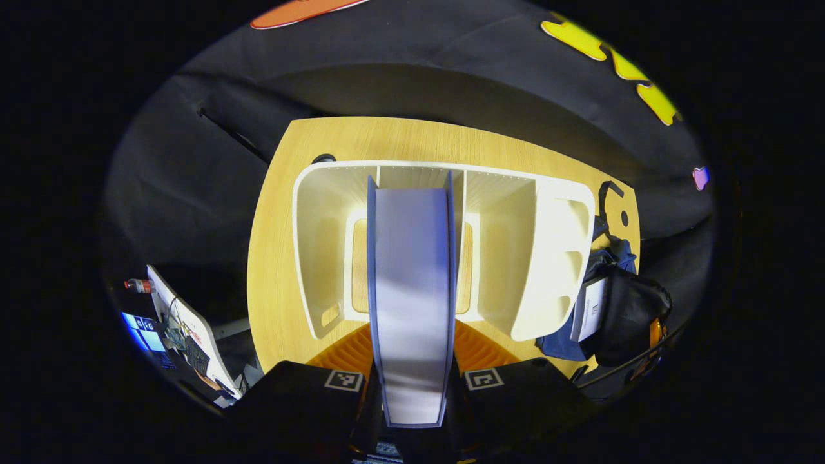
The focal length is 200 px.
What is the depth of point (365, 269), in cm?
33.6
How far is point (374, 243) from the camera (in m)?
0.106
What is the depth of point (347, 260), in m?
0.333
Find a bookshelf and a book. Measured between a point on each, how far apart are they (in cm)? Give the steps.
Bookshelf: at (560, 258), depth ~ 19.6 cm
Book: at (410, 290), depth ~ 10.3 cm
Offset across the image ~ 17.7 cm
Depth offset = 19.6 - 10.3 = 9.3 cm
Total distance = sqrt(offset across the image**2 + depth offset**2) = sqrt(17.7**2 + 9.3**2) = 20.0 cm
